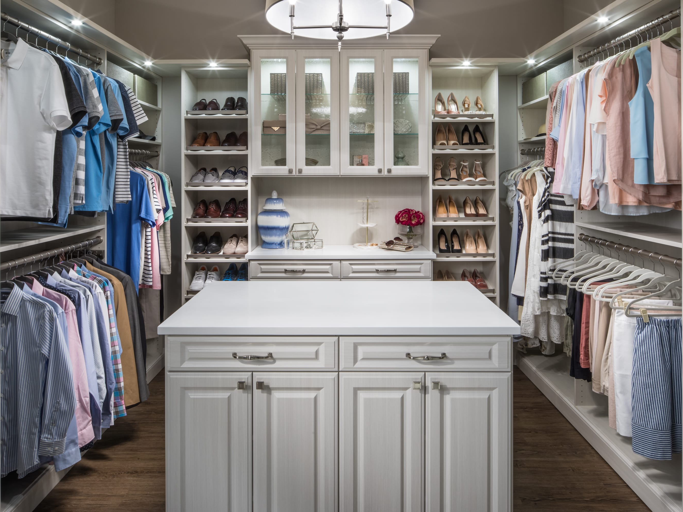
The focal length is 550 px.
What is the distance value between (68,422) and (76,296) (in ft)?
1.73

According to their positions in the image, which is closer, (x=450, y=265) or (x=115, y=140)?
(x=115, y=140)

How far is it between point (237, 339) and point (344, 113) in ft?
8.04

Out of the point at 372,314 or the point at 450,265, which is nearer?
the point at 372,314

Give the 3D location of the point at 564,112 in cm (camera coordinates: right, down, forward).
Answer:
(113, -73, 279)

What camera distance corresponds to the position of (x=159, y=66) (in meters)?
3.78

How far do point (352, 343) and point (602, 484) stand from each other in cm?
150

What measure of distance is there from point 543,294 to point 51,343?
2.46m

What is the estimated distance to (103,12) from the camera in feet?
12.8

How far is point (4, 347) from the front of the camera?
6.87 feet

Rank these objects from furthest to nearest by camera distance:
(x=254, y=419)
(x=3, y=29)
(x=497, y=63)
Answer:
1. (x=497, y=63)
2. (x=3, y=29)
3. (x=254, y=419)

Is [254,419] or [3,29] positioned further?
[3,29]

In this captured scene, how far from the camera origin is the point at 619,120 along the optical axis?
7.64 feet

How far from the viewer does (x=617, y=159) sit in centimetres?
233

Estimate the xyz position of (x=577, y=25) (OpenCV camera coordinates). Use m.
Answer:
(1.34, -1.31, 3.15)

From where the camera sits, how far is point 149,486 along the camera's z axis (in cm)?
243

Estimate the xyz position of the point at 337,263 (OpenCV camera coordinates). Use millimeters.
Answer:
(-28, 53, 3727)

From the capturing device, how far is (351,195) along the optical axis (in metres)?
4.26

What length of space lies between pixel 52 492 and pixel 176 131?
2670 millimetres

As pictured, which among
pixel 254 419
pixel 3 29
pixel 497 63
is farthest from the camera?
pixel 497 63

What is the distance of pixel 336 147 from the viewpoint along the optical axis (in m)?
3.85

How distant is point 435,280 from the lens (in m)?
4.05

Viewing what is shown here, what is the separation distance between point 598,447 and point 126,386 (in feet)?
7.81
